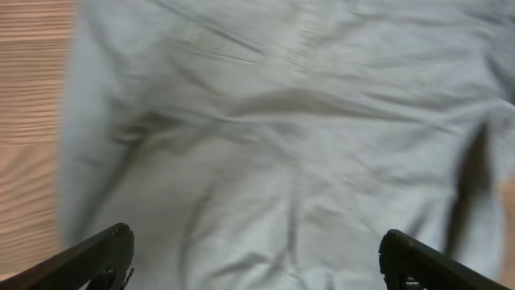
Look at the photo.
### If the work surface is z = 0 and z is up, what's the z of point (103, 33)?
0mm

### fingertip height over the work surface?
183mm

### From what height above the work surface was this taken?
270mm

